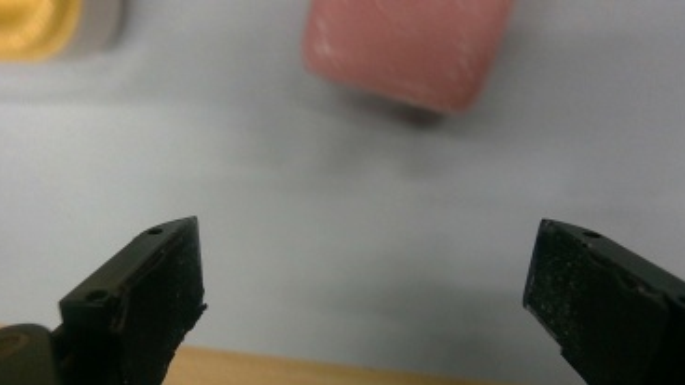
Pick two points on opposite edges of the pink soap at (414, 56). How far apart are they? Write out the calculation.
True size ≈ 5.1 cm
Opposite edges: (304, 56), (494, 56)
Size in pixels = 494 - 304 = 190 px
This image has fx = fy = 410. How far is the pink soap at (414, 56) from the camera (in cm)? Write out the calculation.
Depth = focal length × true size / size in pixels = 410 × 5.1 / 190 = 11.0 cm
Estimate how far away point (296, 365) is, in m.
0.18
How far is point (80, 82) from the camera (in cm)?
15.3
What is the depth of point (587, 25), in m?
0.12
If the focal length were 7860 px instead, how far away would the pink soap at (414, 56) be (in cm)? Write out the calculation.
Depth = focal length × true size / size in pixels = 7860 × 5.1 / 190 = 211.0 cm
